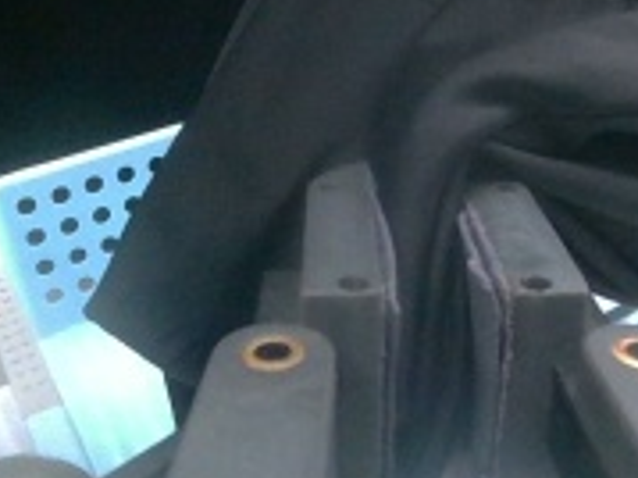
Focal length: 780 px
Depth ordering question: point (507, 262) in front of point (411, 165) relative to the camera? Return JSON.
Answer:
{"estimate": true}
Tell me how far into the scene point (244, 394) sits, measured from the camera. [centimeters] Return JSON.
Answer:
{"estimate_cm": 6.7}
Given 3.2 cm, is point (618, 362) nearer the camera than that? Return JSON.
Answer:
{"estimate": false}
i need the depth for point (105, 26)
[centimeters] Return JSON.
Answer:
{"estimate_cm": 102.6}
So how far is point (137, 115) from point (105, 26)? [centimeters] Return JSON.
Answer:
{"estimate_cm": 14.5}
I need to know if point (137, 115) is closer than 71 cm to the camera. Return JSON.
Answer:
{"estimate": false}
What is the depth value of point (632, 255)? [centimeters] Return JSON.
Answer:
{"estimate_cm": 12.0}
